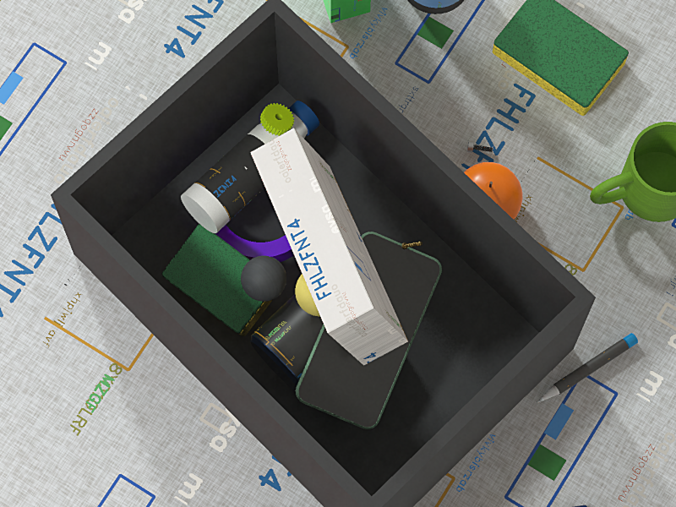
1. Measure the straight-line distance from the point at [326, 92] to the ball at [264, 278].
0.2 m
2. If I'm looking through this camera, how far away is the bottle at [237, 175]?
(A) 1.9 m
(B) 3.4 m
(A) 1.9 m
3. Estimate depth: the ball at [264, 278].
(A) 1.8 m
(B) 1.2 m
(A) 1.8 m
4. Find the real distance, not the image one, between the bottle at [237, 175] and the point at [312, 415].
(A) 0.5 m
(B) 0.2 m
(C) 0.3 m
(B) 0.2 m
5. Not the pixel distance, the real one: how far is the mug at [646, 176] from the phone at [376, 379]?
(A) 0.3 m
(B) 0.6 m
(A) 0.3 m
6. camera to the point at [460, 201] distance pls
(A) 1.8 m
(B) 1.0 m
(A) 1.8 m
